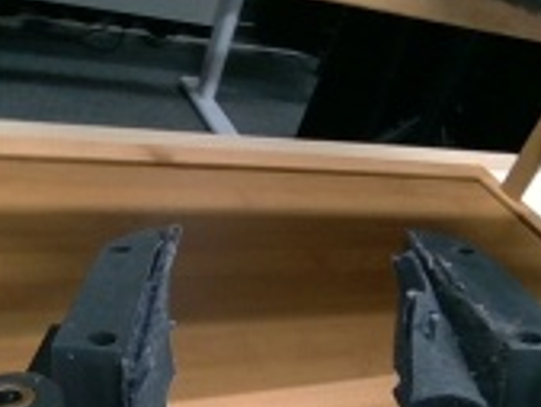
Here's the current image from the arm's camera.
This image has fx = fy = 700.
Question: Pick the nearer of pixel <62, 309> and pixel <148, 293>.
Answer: pixel <148, 293>

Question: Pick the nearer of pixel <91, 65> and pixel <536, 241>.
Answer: pixel <536, 241>

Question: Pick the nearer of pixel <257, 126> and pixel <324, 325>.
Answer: pixel <324, 325>

